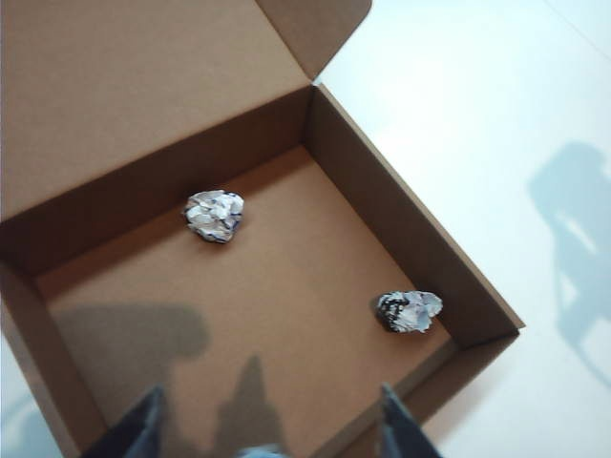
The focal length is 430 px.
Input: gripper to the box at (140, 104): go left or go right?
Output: Hmm, left.
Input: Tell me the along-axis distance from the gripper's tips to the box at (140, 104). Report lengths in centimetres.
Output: Roughly 17.7 centimetres ahead of the tips.
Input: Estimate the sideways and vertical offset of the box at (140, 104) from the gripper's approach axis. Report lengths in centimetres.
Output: Move 8.7 centimetres left and 2.4 centimetres up.
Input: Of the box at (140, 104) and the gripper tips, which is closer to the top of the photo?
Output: The box at (140, 104) is nearer the top of the photo than the gripper tips.
